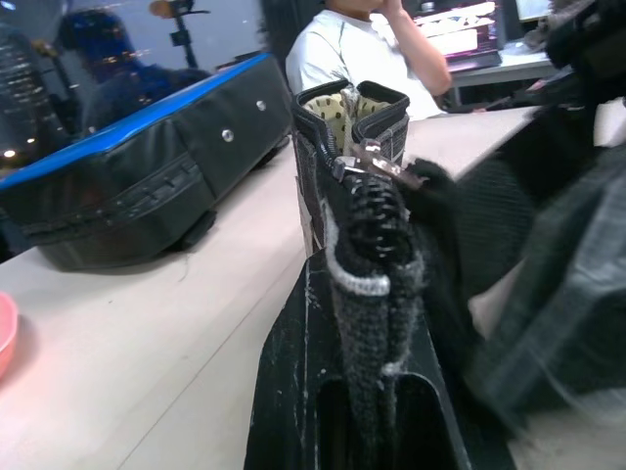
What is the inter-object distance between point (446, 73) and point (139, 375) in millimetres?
884

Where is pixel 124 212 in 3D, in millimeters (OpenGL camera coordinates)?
(-175, 22, -354)

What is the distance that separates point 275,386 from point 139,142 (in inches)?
13.62

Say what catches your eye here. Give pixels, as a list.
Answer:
- zipper teeth (377, 210)

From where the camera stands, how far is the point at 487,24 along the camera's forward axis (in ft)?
3.869

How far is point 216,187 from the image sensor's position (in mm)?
431

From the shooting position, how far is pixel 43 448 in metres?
0.215

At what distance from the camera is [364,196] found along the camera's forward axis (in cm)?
6.2

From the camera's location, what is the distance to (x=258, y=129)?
50.9 centimetres

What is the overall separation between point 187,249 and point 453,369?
1.251 ft

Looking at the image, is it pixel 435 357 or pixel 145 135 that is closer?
pixel 435 357

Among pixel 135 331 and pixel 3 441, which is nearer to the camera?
pixel 3 441

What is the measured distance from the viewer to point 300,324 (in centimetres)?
6.5

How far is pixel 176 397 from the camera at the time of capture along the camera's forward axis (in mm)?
225

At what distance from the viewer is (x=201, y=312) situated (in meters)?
0.298

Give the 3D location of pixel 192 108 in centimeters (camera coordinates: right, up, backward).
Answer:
(-13.1, 13.7, -41.1)

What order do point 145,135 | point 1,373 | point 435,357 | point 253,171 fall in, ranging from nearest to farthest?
point 435,357 < point 1,373 < point 145,135 < point 253,171

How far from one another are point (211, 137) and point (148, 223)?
0.406 feet
